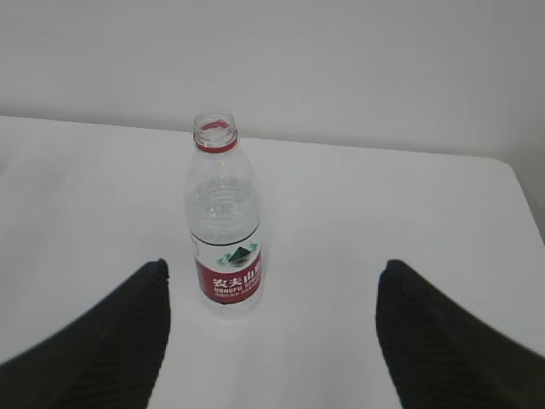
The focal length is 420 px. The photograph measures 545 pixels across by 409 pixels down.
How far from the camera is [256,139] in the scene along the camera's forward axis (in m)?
0.631

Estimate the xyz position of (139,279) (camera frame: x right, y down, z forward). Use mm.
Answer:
(-33, 22, 102)

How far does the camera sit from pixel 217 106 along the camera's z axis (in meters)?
0.626

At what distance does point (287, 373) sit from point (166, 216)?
0.785ft

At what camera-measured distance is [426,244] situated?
1.614ft

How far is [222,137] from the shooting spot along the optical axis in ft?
0.947

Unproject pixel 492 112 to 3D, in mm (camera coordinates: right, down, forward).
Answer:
(298, -106, 575)

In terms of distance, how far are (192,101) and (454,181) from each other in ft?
1.273

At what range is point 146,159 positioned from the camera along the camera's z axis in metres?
0.594

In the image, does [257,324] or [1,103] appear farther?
[1,103]

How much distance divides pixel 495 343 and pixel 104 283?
1.448 feet

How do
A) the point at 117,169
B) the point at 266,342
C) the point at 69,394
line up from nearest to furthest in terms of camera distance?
1. the point at 69,394
2. the point at 266,342
3. the point at 117,169

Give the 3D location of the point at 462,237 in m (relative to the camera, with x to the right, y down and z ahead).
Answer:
(0.224, 0.057, 0.500)

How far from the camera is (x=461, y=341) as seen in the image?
0.077 meters

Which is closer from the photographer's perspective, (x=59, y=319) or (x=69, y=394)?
(x=69, y=394)

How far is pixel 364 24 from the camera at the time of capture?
20.03 inches

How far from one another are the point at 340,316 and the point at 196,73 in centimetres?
37.8

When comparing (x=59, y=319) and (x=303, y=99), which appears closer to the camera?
(x=59, y=319)

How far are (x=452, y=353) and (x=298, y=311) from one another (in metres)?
0.366

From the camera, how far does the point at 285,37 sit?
533 millimetres

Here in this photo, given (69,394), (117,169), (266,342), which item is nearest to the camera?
(69,394)

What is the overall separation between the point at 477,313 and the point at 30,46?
0.658 metres

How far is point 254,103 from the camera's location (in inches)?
24.10
